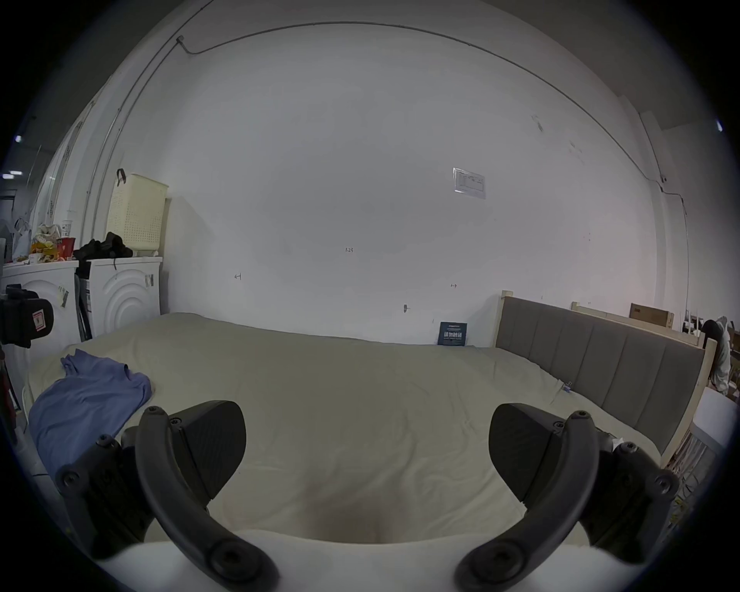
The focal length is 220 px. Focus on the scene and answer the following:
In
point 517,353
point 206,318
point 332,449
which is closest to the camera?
point 332,449

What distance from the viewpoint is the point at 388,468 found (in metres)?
0.34

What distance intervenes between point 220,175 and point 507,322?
6.411 ft

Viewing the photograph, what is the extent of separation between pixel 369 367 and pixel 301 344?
346mm

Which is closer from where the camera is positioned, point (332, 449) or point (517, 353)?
point (332, 449)

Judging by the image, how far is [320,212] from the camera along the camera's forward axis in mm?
1116

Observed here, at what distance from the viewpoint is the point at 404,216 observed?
114.1 cm

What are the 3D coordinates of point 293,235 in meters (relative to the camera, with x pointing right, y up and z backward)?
(-0.417, 0.333, -1.124)

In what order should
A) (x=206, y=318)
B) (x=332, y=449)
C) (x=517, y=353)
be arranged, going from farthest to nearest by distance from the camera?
(x=206, y=318) > (x=517, y=353) > (x=332, y=449)

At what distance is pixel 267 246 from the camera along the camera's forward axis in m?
1.12

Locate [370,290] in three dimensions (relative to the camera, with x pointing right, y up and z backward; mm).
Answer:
(3, 36, -1178)

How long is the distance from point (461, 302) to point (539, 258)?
699mm

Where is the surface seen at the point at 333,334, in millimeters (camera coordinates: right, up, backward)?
(-205, -212, -1194)

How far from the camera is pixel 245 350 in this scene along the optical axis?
77.5 cm

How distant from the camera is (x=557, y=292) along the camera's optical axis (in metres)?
1.24

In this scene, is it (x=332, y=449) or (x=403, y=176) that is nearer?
(x=332, y=449)

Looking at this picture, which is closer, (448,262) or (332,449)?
(332,449)

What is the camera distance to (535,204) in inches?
45.62

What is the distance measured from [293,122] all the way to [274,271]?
0.95 metres

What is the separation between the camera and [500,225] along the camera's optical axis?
116.8cm

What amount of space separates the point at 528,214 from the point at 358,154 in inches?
46.24

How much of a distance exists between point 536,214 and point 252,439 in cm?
184.0

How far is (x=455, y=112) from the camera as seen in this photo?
3.478 feet
